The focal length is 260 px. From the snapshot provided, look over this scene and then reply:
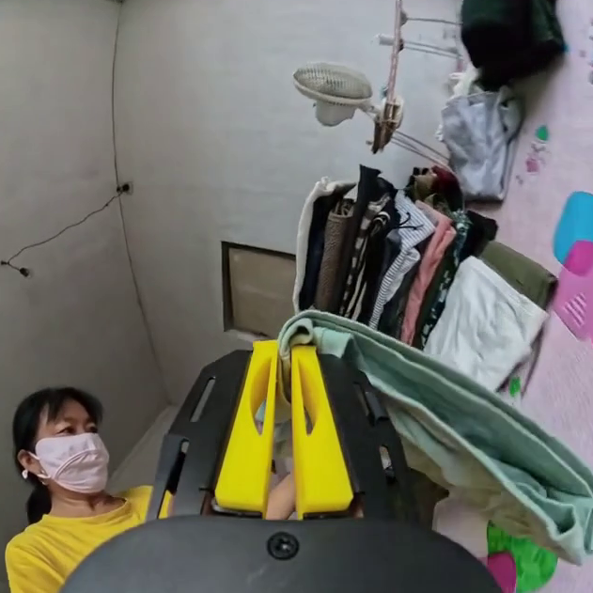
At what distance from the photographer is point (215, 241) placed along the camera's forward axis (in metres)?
2.485

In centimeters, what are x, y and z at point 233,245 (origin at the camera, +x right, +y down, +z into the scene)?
(-59.2, -49.5, 249.7)

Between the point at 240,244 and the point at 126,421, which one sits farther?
the point at 126,421

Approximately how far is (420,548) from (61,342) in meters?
3.432

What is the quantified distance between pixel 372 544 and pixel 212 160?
2.491 metres

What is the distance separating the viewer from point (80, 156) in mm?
1937

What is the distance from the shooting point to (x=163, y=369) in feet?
12.881

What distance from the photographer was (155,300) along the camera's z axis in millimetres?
3162

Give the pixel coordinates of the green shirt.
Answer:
(482, 434)

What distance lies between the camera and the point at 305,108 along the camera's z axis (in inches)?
66.42

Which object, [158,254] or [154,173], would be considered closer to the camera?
[154,173]

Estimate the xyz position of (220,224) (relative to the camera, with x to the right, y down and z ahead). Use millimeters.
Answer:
(-689, -683, 2377)

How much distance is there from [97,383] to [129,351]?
647mm

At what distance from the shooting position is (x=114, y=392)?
307.3 cm

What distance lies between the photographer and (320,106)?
2.931 feet

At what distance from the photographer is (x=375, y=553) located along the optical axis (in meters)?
0.036

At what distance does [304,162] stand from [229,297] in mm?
1623

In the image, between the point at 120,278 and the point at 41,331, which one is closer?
the point at 41,331
